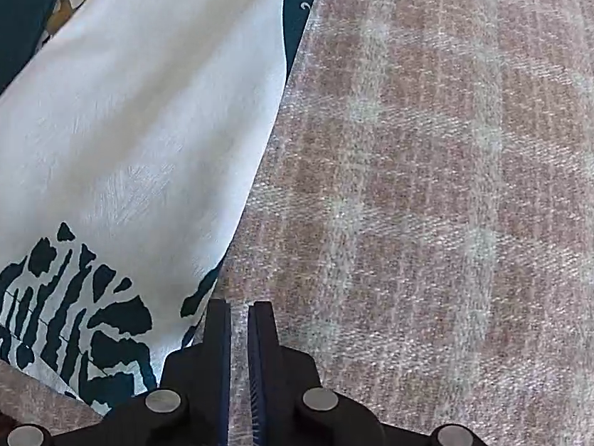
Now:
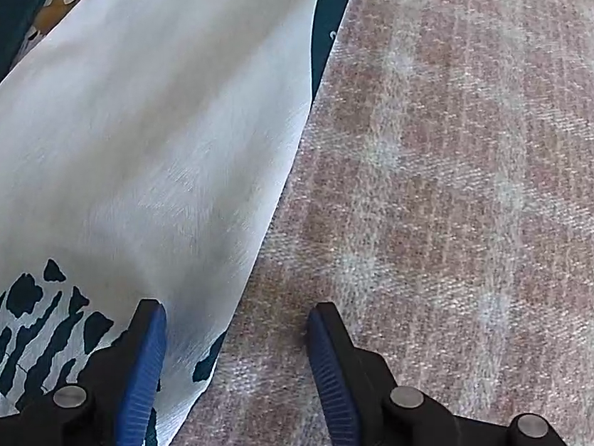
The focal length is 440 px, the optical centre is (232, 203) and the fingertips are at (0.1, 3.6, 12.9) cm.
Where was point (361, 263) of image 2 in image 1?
[350, 208]
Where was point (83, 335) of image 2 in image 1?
[92, 286]
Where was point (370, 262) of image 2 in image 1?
[358, 207]
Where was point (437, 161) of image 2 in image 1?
[415, 113]
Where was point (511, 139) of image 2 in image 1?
[486, 88]
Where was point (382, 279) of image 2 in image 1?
[370, 222]
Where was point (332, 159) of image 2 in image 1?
[319, 119]
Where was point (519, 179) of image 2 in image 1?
[497, 124]
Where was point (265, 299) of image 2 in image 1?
[264, 247]
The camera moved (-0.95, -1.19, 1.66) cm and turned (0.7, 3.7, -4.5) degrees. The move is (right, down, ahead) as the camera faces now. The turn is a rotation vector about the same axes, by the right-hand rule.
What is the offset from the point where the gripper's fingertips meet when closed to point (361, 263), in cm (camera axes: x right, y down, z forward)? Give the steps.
Same point in image 1: (350, 208)
Lens distortion: small
With the camera's turn undone = (350, 208) rotated by (-0.7, -3.7, 4.5) degrees = (319, 221)
Shift in x = 319 − 361 = -42 px
Pixels from centre = 319 − 232 = 87 px
Depth = (focal length × move right − pixels from centre × move ahead) / shift = (440 × (-0.95) − 87 × 1.66) / (-42) = (-418 − 144.42) / (-42) = -562.42 / (-42) = 13.4 cm
Right of the camera ≈ 4.1 cm
Down from the camera ≈ 1.9 cm
From the fingertips = (right, down, depth) − fingertips = (4.1, 1.9, 13.4) − (0.1, 3.6, 12.9) = (4.0, -1.7, 0.5) cm
Between the fingers? maybe
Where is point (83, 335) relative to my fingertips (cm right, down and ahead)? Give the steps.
Same point in image 1: (92, 286)
Lens distortion: too large to triangulate
Estimated depth ≈ 12.9 cm
Right of the camera ≈ -4.7 cm
Down from the camera ≈ 4.2 cm
From the fingertips = (right, down, depth) − fingertips = (-4.7, 4.2, 12.9) − (0.1, 3.6, 12.9) = (-4.8, 0.6, 0.0) cm
Between the fingers? maybe
